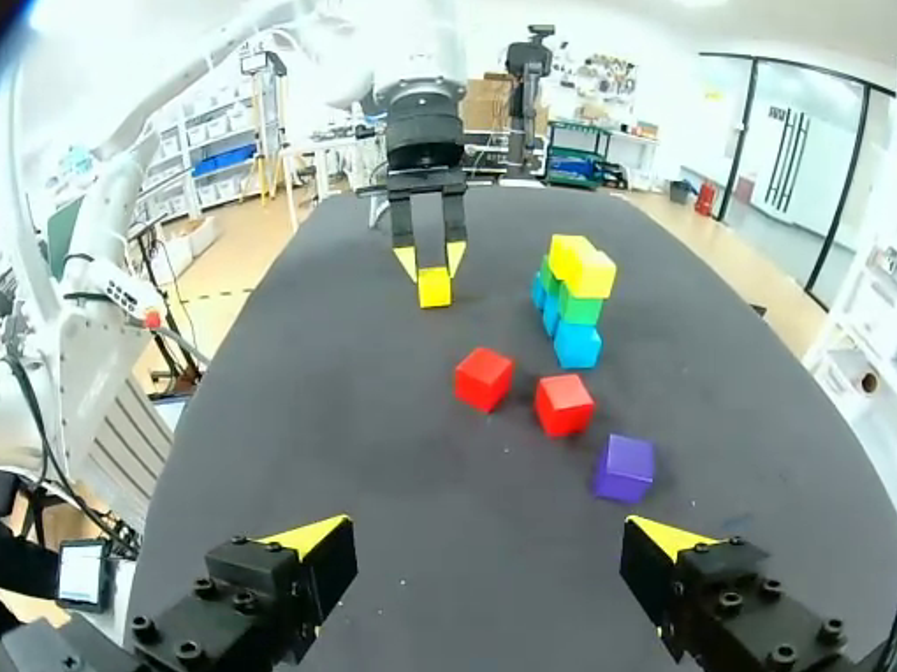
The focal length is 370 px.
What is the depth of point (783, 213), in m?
2.726
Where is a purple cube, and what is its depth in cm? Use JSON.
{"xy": [625, 470], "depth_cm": 20.6}
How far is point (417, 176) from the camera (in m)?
0.307
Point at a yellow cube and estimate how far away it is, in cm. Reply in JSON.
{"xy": [593, 280], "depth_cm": 27.2}
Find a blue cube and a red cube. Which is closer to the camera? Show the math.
Blue cube: pixel (579, 343), depth ≈ 29.9 cm
Red cube: pixel (563, 403), depth ≈ 24.0 cm
Comparison: 24.0 < 29.9
Closer: red cube
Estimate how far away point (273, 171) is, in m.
3.198
